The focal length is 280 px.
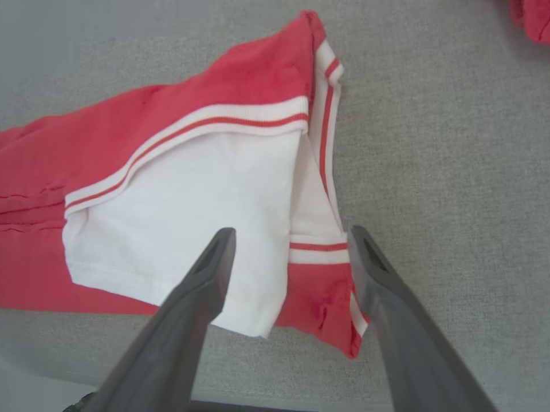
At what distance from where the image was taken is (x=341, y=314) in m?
0.13

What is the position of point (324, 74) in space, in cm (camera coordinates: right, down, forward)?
(2.5, -6.7, 14.6)

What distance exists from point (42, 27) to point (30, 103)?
80 mm

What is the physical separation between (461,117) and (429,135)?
0.02m

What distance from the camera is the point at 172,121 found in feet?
0.53

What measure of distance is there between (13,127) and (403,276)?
318mm

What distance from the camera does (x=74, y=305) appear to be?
198 millimetres

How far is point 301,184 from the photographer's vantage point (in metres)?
0.15

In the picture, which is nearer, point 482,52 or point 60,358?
point 482,52

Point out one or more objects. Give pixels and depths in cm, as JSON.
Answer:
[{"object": "white sleeve", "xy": [191, 189], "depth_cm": 16.0}]

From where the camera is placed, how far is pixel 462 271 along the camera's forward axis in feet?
0.44

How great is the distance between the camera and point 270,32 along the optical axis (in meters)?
0.19

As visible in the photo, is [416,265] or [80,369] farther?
[80,369]

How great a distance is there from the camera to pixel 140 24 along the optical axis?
0.749ft

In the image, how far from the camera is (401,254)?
0.471ft

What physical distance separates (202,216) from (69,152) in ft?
0.40

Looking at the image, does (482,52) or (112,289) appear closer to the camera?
(482,52)

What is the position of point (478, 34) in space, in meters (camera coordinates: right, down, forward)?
(0.113, -0.097, 0.151)
